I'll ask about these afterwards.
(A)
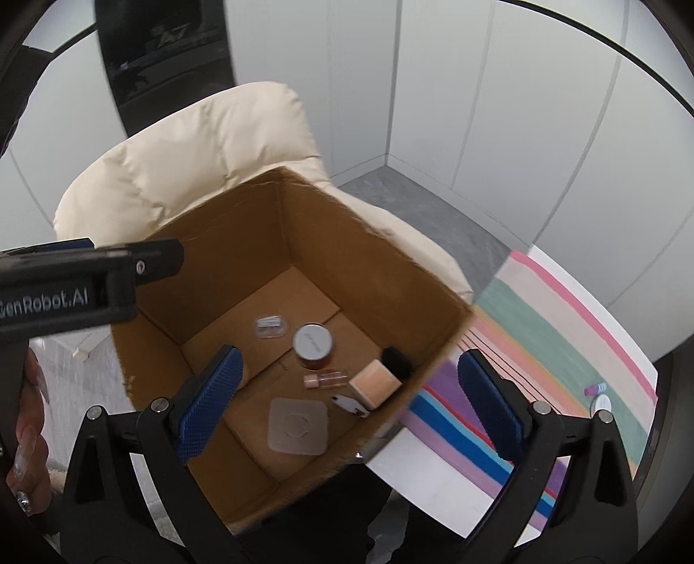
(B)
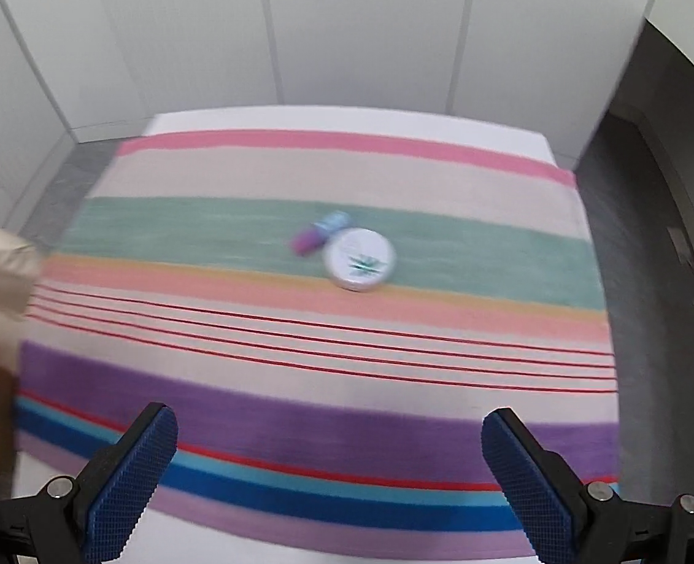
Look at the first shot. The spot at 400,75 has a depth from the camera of 98 centimeters.
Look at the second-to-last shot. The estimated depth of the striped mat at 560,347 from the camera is 35 centimeters.
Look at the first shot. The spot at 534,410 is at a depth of 6 centimeters.
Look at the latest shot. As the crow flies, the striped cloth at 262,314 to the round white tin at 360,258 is 10 centimeters.
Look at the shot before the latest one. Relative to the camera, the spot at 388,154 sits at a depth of 138 centimeters.
